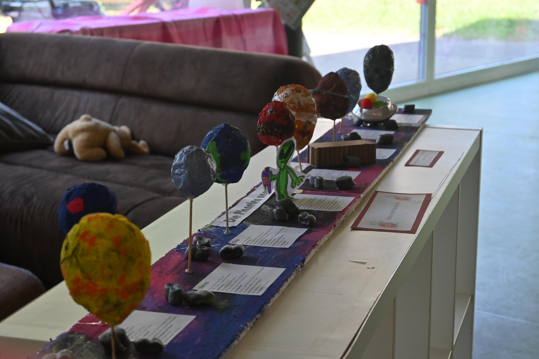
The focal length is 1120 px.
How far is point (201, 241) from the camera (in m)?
1.488
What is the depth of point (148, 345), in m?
1.136
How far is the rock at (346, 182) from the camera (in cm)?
187.4
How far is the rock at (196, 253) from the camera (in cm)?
148.6
